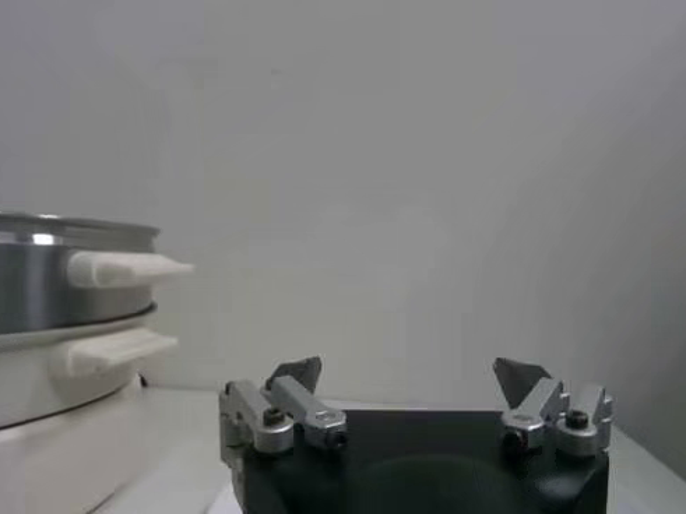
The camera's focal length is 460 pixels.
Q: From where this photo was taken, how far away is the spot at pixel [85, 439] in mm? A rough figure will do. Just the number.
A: 371
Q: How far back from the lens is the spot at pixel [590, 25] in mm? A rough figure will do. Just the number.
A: 605
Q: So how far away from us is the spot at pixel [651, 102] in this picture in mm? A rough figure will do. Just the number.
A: 599
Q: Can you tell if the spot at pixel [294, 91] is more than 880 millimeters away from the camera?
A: No.
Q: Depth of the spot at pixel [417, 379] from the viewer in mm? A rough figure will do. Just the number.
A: 653
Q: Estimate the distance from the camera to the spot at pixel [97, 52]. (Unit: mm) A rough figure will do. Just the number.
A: 696
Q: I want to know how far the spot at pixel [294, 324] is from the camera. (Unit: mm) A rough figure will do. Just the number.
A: 673
